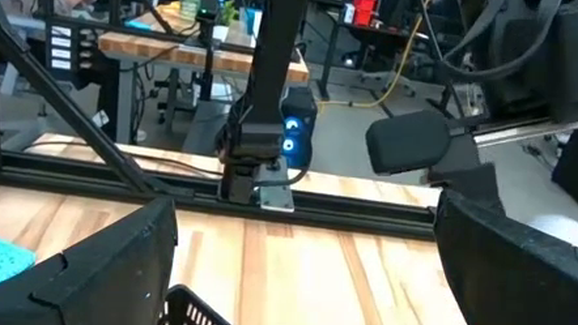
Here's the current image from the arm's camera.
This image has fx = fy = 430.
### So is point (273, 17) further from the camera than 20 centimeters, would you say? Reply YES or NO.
YES

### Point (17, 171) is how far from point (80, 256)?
The distance is about 62.6 centimeters.

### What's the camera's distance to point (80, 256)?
7.2 centimeters from the camera.

